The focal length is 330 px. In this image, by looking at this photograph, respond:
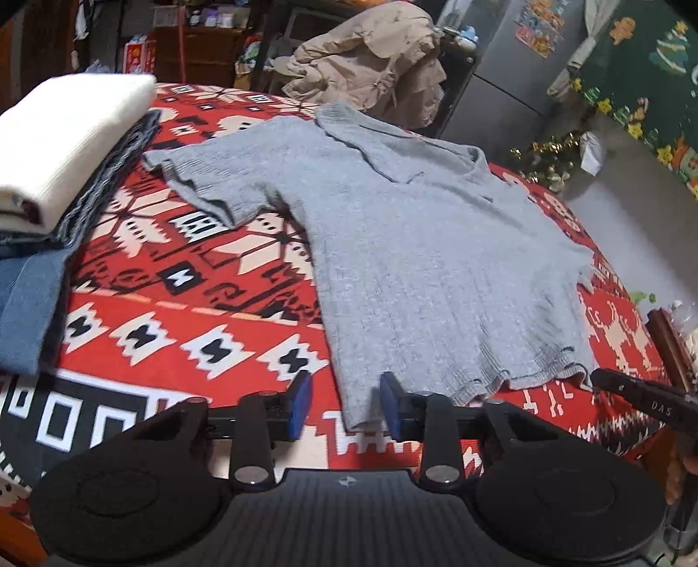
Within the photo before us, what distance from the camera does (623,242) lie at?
0.966 meters

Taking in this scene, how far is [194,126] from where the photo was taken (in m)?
0.312

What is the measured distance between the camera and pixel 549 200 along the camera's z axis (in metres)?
0.582

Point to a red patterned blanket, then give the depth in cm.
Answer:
[183,305], 17.6 cm

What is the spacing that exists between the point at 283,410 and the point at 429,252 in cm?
22.0

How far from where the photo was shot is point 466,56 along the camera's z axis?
44.66 inches

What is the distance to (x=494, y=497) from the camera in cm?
4.7

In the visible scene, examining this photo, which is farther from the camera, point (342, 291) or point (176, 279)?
point (342, 291)

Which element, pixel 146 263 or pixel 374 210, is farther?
pixel 374 210

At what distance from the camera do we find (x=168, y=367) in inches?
5.92

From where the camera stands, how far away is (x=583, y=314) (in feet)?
1.096

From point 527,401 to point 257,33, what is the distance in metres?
1.884

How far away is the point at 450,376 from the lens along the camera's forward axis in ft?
0.680

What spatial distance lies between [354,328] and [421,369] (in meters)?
0.051

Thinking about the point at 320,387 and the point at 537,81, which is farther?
the point at 537,81

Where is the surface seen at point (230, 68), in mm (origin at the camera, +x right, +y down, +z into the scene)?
(-593, -1193, 1243)

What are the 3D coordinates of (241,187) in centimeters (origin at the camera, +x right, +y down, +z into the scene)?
(-9.0, -9.8, 25.0)

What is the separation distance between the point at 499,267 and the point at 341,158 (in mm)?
216

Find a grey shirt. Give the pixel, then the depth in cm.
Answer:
(415,244), 28.8 cm
